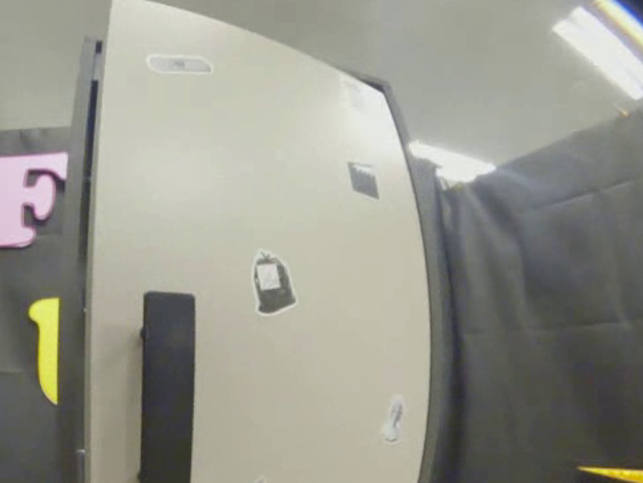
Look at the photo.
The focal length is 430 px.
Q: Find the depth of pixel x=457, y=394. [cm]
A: Approximately 110.9cm.
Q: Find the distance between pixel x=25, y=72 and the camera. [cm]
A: 210.8cm from the camera.
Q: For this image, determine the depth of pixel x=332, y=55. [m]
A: I'd estimate 2.503m.
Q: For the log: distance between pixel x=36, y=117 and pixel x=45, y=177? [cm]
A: It's about 218.3cm.
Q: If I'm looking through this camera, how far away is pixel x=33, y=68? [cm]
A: Its depth is about 209.7cm.
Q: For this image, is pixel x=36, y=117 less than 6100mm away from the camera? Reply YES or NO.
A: YES.
